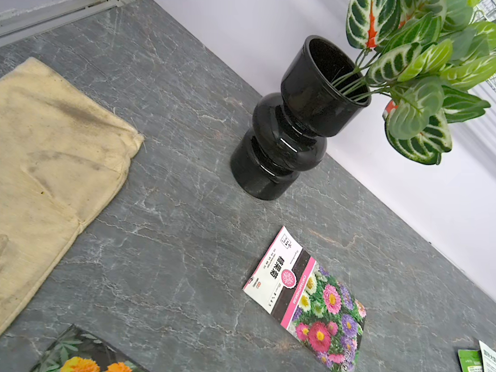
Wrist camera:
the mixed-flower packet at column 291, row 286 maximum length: 170 mm.
